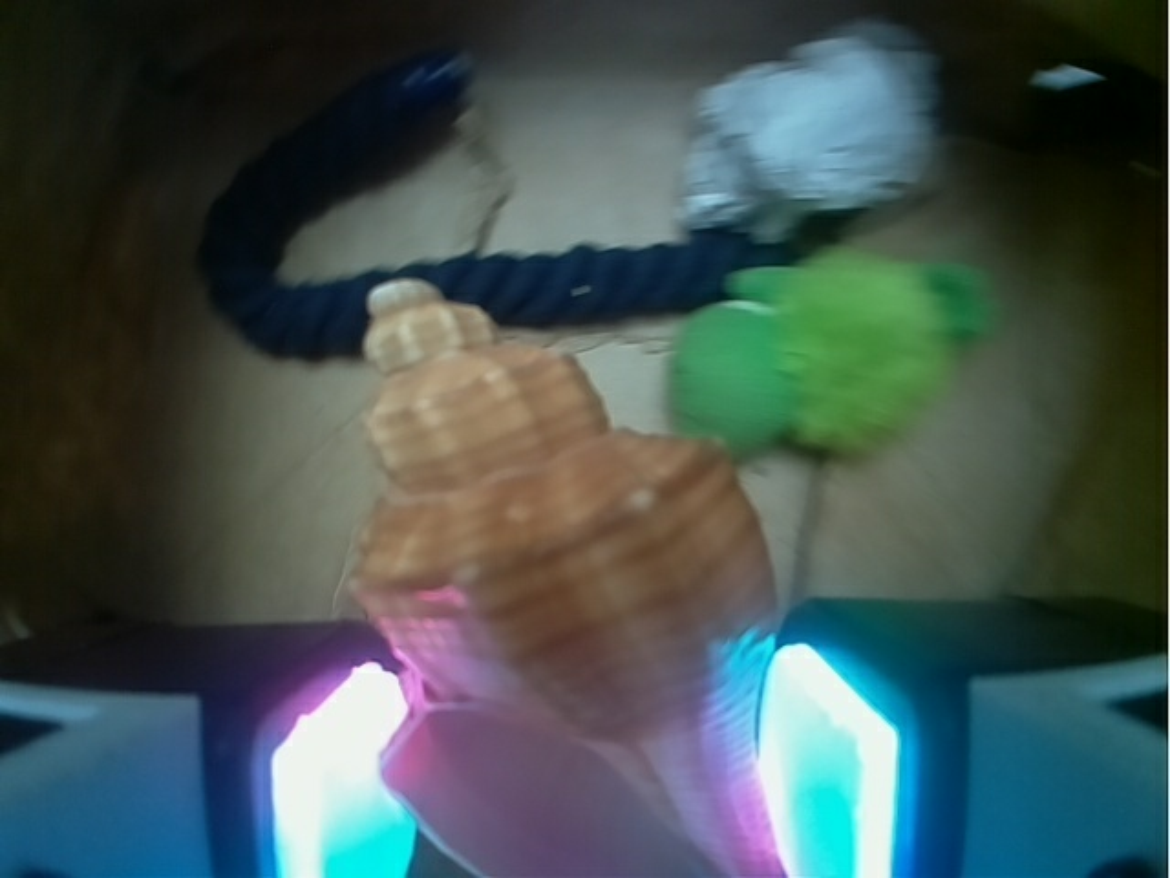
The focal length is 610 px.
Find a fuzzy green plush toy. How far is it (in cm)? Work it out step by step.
Position in the image: (827, 352)
Opposite edges: (825, 251), (835, 451)
Apparent size = sqrt((835 - 825)^2 + (451 - 251)^2) = 200 px
True size ≈ 4.3 cm
Depth = focal length * true size / apparent size = 610 * 4.3 / 200 = 13.1 cm
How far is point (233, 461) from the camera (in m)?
0.161
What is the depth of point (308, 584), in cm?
15.7
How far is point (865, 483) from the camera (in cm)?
15.2
